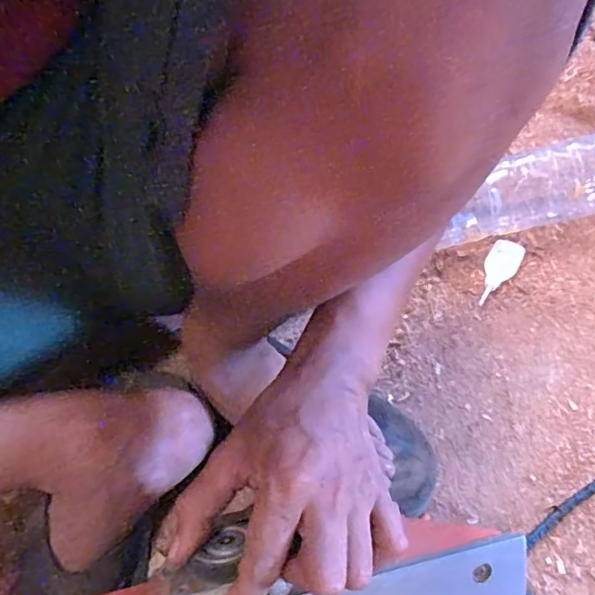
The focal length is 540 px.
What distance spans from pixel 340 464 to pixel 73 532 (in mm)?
230

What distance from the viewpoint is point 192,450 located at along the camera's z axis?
444 mm

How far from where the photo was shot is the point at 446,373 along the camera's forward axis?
0.529 metres

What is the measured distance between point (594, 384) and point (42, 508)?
0.493 m

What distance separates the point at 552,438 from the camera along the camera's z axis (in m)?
0.462

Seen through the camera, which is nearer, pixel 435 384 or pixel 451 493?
pixel 451 493

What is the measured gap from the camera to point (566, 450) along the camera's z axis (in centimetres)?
45.2

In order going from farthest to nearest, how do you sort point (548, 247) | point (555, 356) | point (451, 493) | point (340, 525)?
1. point (548, 247)
2. point (555, 356)
3. point (451, 493)
4. point (340, 525)

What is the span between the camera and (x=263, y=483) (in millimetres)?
270

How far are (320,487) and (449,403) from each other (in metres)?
0.276

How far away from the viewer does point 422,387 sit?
1.711 ft

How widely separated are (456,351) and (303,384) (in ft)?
0.910

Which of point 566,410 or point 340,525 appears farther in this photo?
point 566,410

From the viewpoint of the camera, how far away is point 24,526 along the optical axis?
1.462ft

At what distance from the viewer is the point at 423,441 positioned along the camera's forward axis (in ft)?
1.502

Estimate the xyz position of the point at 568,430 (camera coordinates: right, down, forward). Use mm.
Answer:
(254, 125, 464)

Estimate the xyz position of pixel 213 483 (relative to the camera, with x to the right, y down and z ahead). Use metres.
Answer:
(-0.044, 0.104, 0.301)

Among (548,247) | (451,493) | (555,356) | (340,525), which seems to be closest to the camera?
(340,525)

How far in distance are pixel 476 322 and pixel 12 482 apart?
43.2cm

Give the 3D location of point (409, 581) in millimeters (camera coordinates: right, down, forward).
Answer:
(68, 172, 304)

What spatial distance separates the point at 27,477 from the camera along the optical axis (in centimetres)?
38.4

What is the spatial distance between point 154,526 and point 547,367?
1.299 ft
